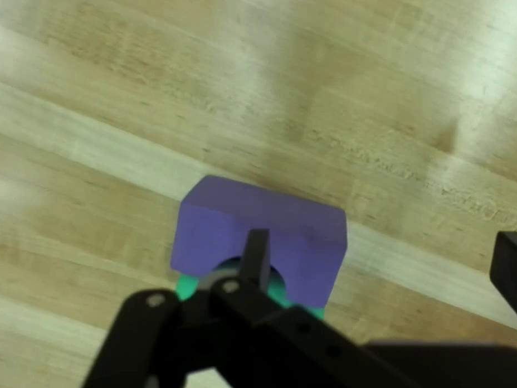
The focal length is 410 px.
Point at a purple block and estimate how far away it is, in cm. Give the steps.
Pixel: (229, 207)
Opposite edges: (178, 219), (342, 262)
Size in the image = sqrt((342 - 178)**2 + (262 - 219)**2) = 170 px
Actual size ~ 7.4 cm
Depth = focal length * actual size / size in the image = 410 * 7.4 / 170 = 17.8 cm
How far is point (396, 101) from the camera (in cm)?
19.1
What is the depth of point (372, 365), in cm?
7.6
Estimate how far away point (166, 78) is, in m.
0.192
